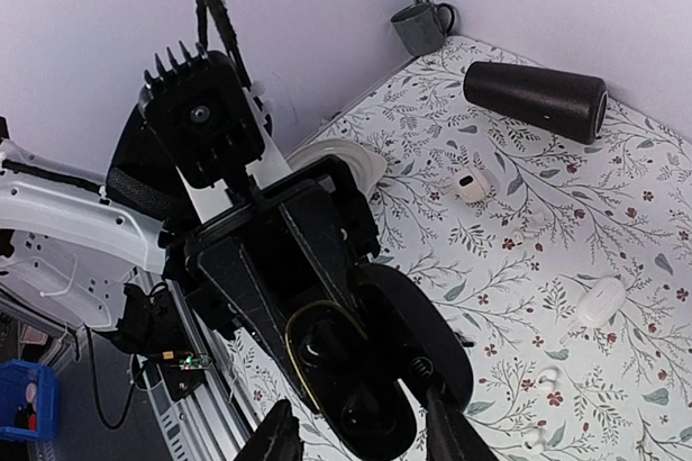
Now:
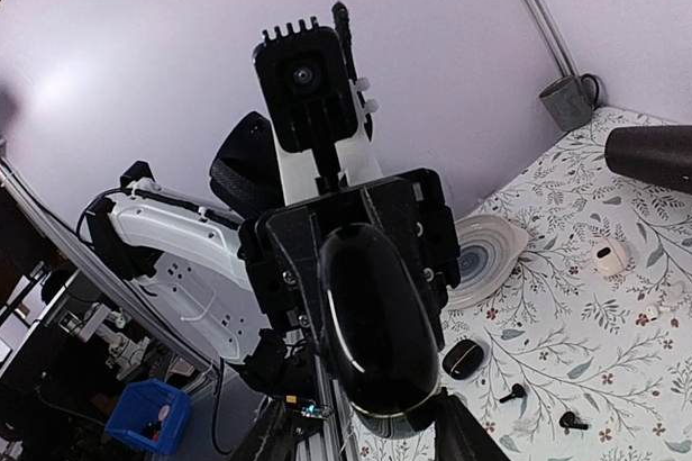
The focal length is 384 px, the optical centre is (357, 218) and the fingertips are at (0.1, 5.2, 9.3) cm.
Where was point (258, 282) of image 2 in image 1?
[199, 305]
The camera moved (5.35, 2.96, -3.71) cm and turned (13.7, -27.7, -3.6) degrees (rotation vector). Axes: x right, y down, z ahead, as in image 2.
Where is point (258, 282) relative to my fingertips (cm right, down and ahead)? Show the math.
Match in image 1: (199, 305)
Lens distortion: large, but it has little effect on this depth
Without the rotation = (199, 305) rotated by (-13.7, 27.7, 3.6) degrees = (381, 395)
Parallax in x = 381 - 258 = 123 px
Pixels from centre = 381 - 357 = 24 px
Depth = (focal length * move right - pixels from centre * move ahead) / parallax = (384 * 5.35 - 24 * (-3.71)) / 123 = (2054.4 - (-89.04)) / 123 = 2143.44 / 123 = 17.4 cm
Right of the camera ≈ -4.6 cm
Down from the camera ≈ 3.0 cm
From the fingertips = (right, down, depth) - fingertips = (-4.6, 3.0, 17.4) - (0.1, 5.2, 9.3) = (-4.7, -2.2, 8.1) cm
Between the fingers? no
